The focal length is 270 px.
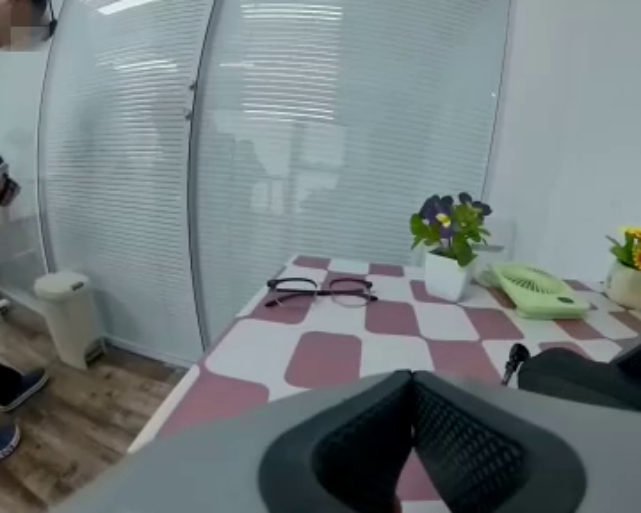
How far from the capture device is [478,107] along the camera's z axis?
74.1 centimetres

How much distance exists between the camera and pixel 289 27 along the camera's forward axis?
2.632 feet

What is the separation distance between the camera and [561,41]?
55.0cm

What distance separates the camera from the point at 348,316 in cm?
32.7

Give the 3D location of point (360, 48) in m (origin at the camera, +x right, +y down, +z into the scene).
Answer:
(0.091, -0.703, 0.777)

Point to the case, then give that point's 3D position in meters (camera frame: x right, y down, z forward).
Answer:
(625, 373), at (0.198, 0.088, 0.099)

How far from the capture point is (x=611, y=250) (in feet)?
1.005

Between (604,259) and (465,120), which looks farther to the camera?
(465,120)

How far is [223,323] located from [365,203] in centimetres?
79.6

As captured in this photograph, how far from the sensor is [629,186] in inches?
14.72

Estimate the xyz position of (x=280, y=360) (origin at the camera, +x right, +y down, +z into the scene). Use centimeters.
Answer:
(-3.9, 9.5, 25.0)

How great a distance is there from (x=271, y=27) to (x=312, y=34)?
15.7 centimetres

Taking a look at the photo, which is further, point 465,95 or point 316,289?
point 465,95

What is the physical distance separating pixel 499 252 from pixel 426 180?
371 millimetres

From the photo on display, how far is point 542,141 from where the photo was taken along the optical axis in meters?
0.686

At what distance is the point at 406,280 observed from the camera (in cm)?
43.3

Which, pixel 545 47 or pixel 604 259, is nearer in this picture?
pixel 604 259

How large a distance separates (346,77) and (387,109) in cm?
18.0
